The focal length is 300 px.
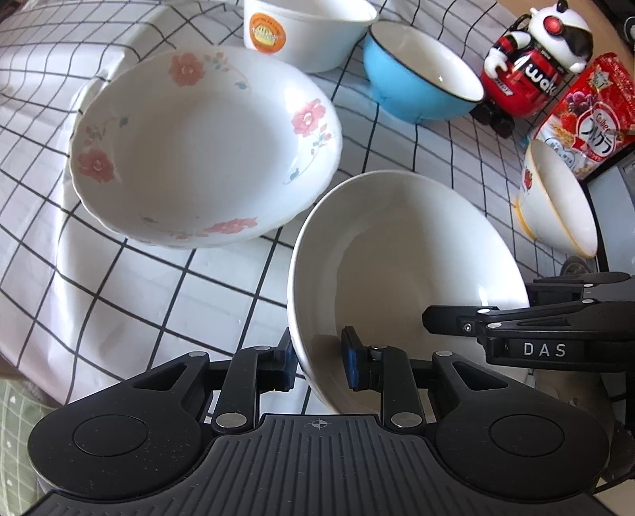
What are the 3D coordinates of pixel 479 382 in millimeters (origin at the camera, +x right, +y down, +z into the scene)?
(48, 36, 74)

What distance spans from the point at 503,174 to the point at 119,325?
399mm

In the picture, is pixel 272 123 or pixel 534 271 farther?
pixel 534 271

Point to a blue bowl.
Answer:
(420, 75)

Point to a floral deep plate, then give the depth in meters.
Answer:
(198,146), 0.184 meters

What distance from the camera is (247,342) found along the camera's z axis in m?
0.156

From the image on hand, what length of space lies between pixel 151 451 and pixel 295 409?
11.9 centimetres

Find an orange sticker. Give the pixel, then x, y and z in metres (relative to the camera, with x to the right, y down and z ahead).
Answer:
[267,33], at (-0.044, -0.195, 0.198)

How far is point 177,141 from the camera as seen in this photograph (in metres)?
0.179

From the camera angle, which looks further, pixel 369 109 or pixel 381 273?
pixel 369 109

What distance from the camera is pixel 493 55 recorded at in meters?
0.237

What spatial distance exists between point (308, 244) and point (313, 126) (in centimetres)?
10.2

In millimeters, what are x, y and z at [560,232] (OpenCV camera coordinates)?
(240, -29, 222)

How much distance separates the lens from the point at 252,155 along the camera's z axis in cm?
19.3

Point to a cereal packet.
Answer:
[591,115]

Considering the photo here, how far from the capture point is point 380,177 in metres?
0.153

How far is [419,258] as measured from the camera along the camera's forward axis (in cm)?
18.5

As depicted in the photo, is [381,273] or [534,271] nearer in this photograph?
[381,273]

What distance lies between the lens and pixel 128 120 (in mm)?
158

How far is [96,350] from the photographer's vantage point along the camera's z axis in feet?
0.405

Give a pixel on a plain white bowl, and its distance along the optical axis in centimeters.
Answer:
(408, 270), 18.4 centimeters

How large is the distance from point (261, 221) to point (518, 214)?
0.289m

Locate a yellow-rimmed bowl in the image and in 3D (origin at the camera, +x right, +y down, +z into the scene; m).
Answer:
[556,198], at (0.314, -0.083, 0.294)
